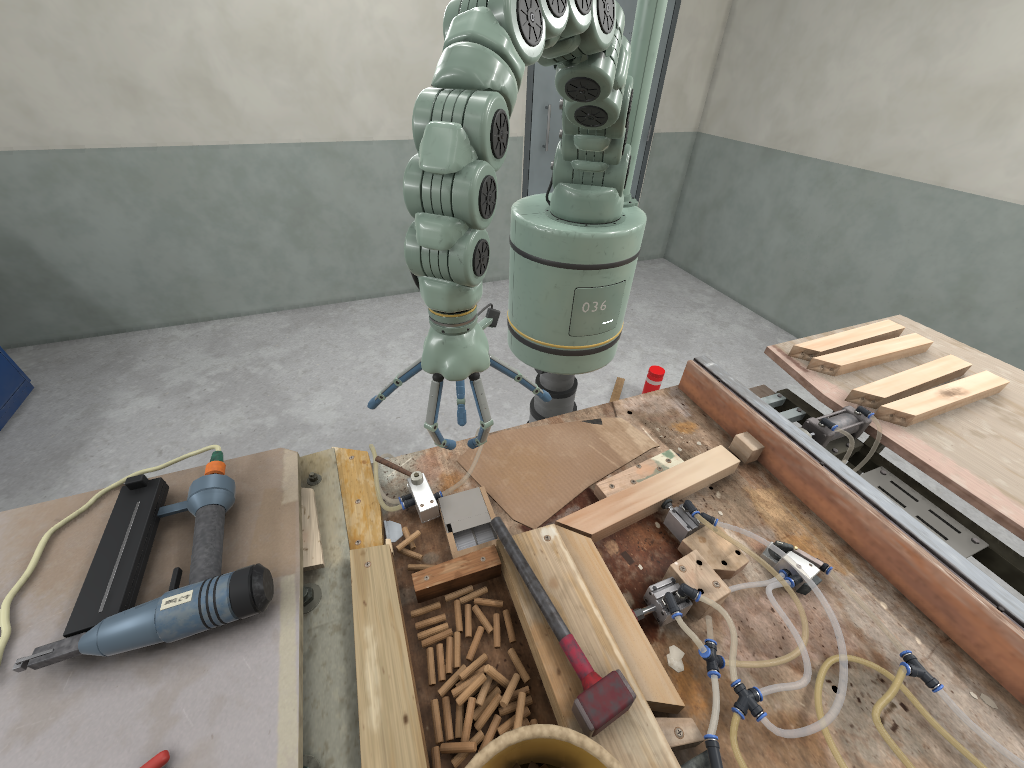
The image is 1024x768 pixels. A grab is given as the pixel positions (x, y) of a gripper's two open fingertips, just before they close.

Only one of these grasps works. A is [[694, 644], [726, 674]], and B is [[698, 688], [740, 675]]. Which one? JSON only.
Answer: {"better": "A", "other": "blocked"}

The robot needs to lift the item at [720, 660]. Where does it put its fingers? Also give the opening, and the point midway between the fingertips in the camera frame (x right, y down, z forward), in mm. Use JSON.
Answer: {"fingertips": [[691, 670], [725, 651]], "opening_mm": 59, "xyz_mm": [264, 372, 552]}

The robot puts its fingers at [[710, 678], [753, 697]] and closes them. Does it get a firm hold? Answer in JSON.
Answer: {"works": false, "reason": "blocked"}

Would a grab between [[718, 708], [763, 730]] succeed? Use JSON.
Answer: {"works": true}

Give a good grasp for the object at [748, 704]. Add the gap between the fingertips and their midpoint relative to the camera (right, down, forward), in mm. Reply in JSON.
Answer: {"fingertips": [[738, 739], [739, 673]], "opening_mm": 74, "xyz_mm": [289, 409, 524]}

